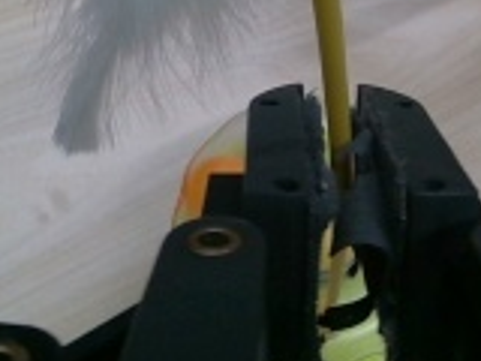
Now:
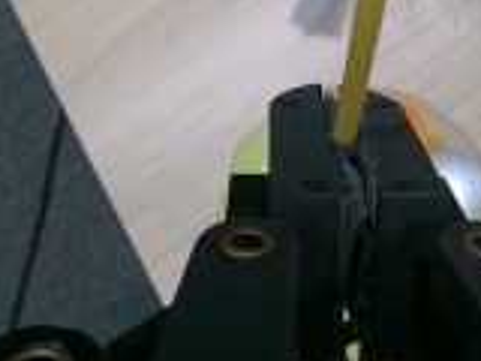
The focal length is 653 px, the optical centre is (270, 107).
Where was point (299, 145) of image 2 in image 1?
on the gripper
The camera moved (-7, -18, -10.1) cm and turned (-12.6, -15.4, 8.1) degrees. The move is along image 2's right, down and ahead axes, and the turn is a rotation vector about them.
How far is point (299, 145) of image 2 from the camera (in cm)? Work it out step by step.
In image 1: it moves with the camera, so can't triangulate
Depth by eye ~ 10.5 cm
